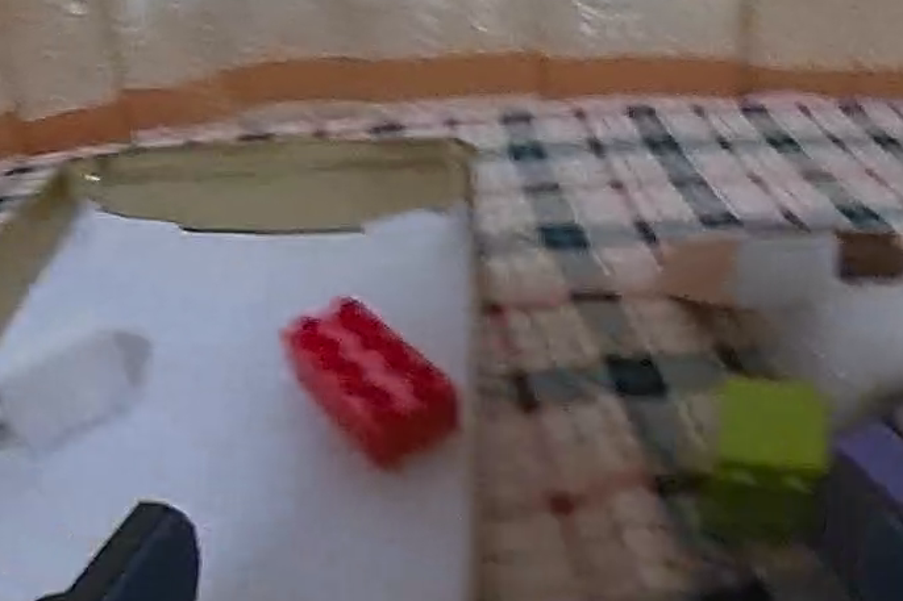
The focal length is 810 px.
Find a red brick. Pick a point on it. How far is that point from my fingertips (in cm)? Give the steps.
Where the fingertips would meet: pixel (525, 490), depth ~ 13.1 cm
Red brick: pixel (367, 379), depth ~ 24.7 cm
Ahead = object depth - fingertip depth = 24.7 - 13.1 = 11.6 cm
Right of the fingertips ~ -4.9 cm
Down from the fingertips ~ -0.4 cm
Distance = sqrt(ahead**2 + right**2 + down**2) = sqrt(11.6**2 + (-4.9)**2 + (-0.4)**2) = 12.6 cm
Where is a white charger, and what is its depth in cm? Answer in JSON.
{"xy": [65, 393], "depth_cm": 23.4}
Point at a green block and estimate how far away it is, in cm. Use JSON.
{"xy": [768, 447], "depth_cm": 21.3}
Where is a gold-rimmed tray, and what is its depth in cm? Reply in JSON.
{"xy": [471, 433], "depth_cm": 24.5}
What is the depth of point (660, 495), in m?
0.24
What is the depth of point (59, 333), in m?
0.23
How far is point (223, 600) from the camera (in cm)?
19.3
